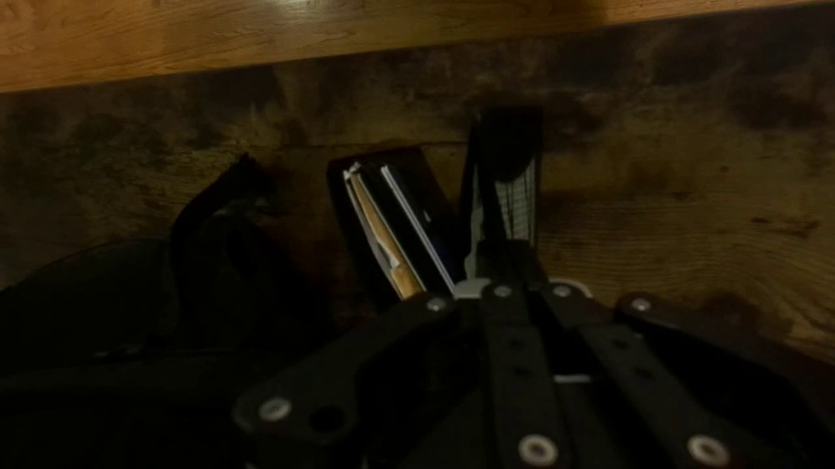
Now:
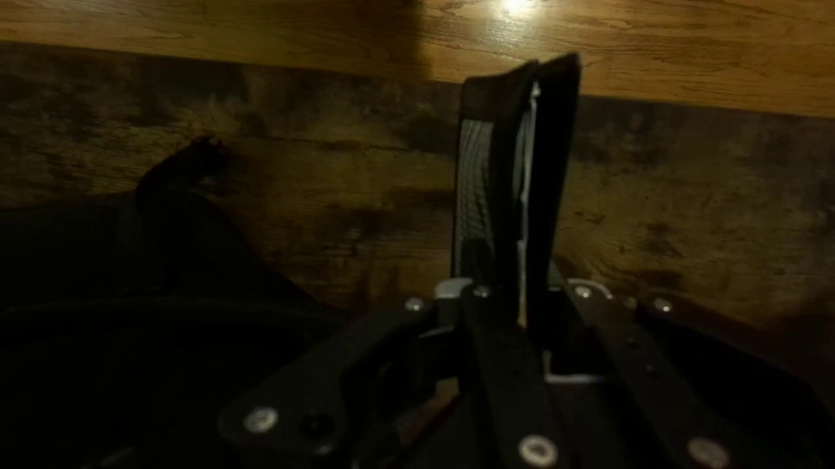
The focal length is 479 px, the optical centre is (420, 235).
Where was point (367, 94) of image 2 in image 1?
[409, 75]
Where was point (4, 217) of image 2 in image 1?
[90, 254]
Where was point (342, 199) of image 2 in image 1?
hidden
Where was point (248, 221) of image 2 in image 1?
[303, 244]
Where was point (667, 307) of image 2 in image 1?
on the gripper
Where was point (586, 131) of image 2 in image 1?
[767, 74]
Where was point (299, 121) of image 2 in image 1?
[337, 122]
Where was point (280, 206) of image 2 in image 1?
[331, 226]
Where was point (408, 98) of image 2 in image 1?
[460, 70]
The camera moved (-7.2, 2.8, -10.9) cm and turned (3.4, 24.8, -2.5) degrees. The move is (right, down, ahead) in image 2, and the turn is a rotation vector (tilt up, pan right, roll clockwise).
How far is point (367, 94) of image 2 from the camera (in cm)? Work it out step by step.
Same point in image 1: (409, 75)
Lens distortion: small
With the camera's turn undone = (409, 75) rotated by (-3.4, -24.8, 2.5) degrees = (195, 86)
Parallax in x = 195 − 367 = -172 px
Pixels from centre = 195 − 420 = -225 px
Depth = (focal length × move right − pixels from centre × move ahead) / parallax = (479 × (-7.2) − (-225) × (-10.9)) / (-172) = (-3448.8 − 2452.5) / (-172) = -5901.3 / (-172) = 34.3 cm
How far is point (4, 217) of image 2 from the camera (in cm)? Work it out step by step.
Same point in image 1: (90, 254)
Lens distortion: small
With the camera's turn undone = (90, 254) rotated by (-3.4, -24.8, 2.5) degrees = (-394, 274)
Parallax in x = -394 − 4 = -398 px
Pixels from centre = -394 − 420 = -814 px
Depth = (focal length × move right − pixels from centre × move ahead) / parallax = (479 × (-7.2) − (-814) × (-10.9)) / (-398) = (-3448.8 − 8872.6) / (-398) = -12321.4 / (-398) = 31.0 cm
